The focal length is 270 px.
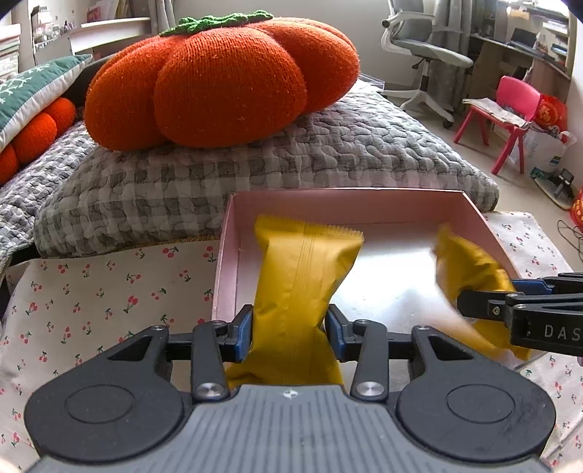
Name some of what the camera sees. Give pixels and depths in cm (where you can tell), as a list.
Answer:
- shallow pink box (346, 198): 25.7 cm
- office chair (423, 58)
- big orange pumpkin cushion (219, 76): 18.7 cm
- yellow snack packet (302, 277): 13.7 cm

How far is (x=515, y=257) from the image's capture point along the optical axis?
24.8 centimetres

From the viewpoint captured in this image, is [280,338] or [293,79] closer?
[280,338]

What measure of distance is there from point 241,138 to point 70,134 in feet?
1.599

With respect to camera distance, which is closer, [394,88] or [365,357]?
[365,357]

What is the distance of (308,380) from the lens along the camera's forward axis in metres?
0.121

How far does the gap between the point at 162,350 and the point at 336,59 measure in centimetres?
29.1

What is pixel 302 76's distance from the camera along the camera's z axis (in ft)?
0.707

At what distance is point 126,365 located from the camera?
0.063 meters

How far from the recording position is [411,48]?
1.144m

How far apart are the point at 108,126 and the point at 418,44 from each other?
5.406 ft

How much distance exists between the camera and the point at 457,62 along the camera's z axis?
1058mm

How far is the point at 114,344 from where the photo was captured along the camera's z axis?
19.1 cm

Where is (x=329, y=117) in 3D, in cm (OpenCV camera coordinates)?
(5.0, -16.2, 30.9)

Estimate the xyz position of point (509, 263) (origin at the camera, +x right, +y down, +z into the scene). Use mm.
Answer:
(204, 15, 189)

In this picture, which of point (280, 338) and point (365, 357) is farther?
point (280, 338)

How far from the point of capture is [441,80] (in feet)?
4.772

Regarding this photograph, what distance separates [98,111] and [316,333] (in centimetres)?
28.7
